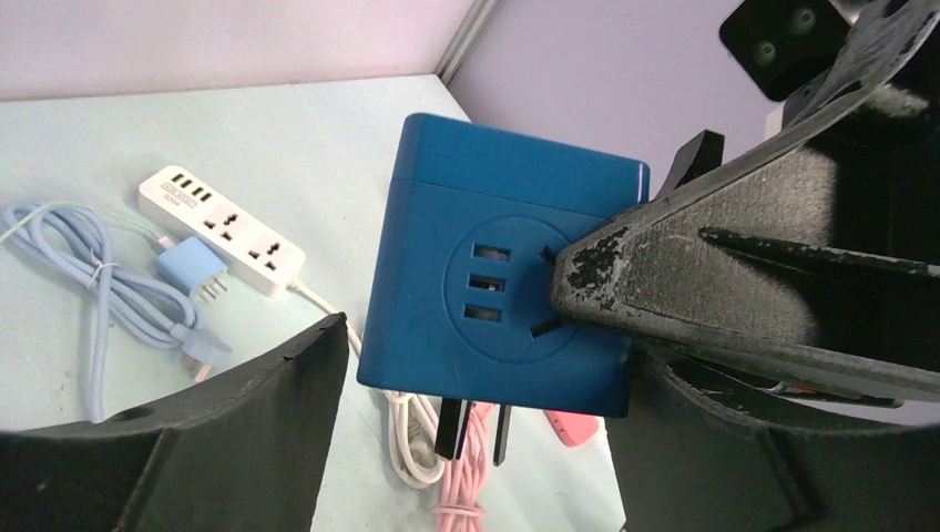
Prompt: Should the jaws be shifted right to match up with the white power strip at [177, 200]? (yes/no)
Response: No.

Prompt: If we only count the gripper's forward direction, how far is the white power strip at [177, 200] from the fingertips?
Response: 25.7cm.

